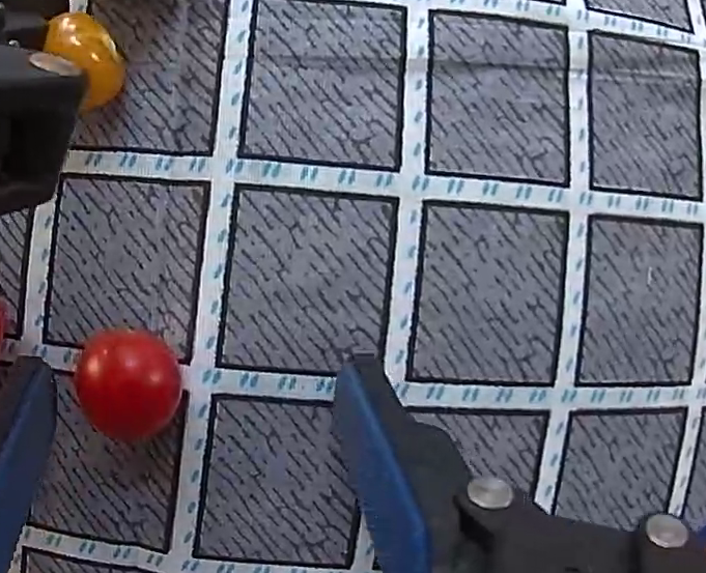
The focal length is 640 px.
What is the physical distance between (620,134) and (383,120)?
5.8 cm

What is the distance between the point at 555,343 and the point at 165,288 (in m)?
0.086

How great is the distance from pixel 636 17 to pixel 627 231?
5.3cm

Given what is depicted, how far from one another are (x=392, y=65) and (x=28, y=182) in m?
0.087

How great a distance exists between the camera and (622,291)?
13.9 centimetres

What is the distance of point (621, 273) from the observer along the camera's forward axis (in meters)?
0.139

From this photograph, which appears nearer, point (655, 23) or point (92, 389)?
point (92, 389)

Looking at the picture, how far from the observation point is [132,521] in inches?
5.03

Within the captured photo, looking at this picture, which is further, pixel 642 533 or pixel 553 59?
pixel 553 59

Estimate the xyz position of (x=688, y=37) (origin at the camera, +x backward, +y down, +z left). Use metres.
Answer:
(-0.140, -0.059, -0.091)

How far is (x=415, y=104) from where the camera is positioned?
0.440ft

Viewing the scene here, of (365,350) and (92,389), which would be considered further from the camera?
(365,350)

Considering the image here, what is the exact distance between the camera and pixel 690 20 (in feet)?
0.465

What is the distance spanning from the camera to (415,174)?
0.134 meters

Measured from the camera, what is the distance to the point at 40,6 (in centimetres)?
11.1

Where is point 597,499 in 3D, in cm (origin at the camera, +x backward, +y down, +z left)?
(-13.9, 5.1, -6.0)

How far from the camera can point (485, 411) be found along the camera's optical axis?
13.6 centimetres

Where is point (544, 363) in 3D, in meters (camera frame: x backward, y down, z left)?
(-0.137, 0.017, -0.043)

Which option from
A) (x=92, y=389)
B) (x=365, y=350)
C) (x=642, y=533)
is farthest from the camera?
(x=365, y=350)

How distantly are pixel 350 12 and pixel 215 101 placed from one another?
0.119 feet

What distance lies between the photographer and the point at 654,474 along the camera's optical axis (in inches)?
5.52

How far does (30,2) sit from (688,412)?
176mm

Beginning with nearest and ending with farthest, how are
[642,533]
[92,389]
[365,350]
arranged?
[642,533]
[92,389]
[365,350]
